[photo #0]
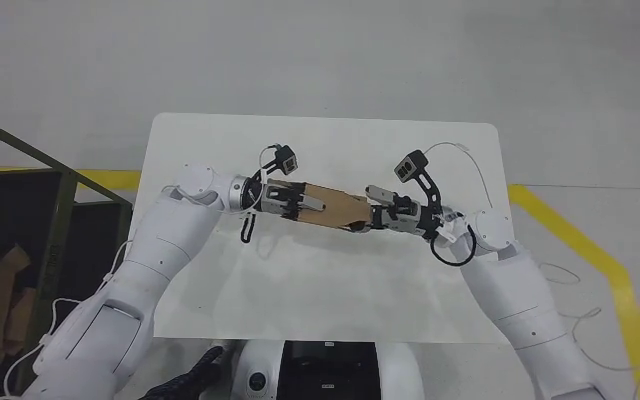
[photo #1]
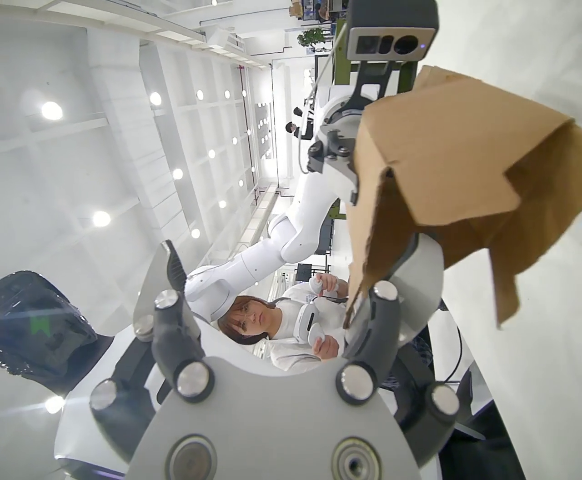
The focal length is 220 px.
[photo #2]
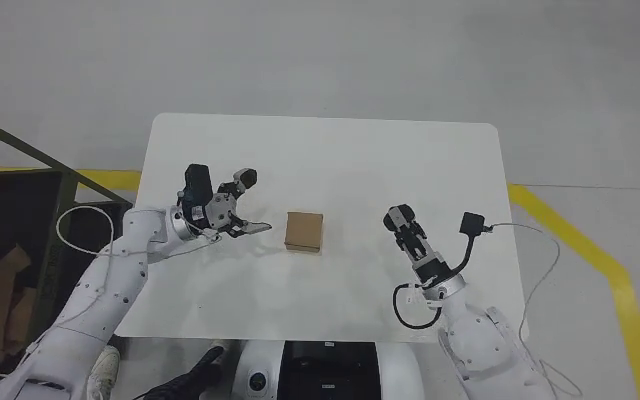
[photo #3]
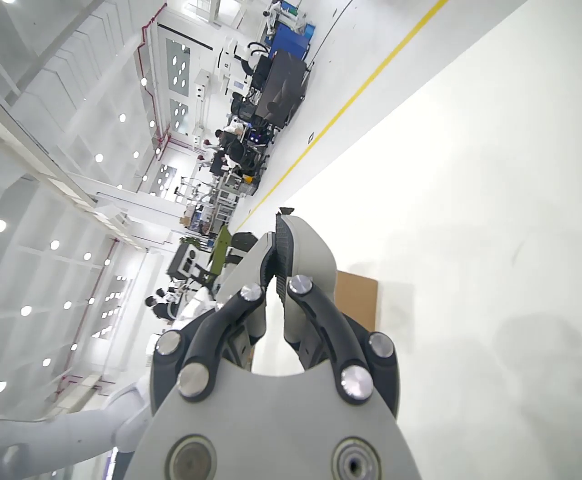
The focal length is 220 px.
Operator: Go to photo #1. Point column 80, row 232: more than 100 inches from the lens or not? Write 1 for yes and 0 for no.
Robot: 1
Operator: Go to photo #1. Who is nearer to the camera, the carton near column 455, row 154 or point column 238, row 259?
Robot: the carton near column 455, row 154
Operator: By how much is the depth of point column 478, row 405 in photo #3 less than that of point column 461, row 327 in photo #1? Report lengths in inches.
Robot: 6.0 inches
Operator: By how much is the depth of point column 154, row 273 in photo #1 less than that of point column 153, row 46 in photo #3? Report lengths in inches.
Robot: 189.3 inches
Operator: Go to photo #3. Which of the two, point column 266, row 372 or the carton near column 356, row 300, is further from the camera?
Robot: point column 266, row 372
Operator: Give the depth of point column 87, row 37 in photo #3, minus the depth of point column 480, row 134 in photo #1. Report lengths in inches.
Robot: 121.9 inches
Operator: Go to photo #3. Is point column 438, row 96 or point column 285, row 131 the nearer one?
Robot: point column 438, row 96
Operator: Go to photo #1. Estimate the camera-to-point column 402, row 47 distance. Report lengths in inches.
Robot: 6.1 inches
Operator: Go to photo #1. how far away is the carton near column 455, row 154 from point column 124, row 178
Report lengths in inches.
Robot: 200.7 inches
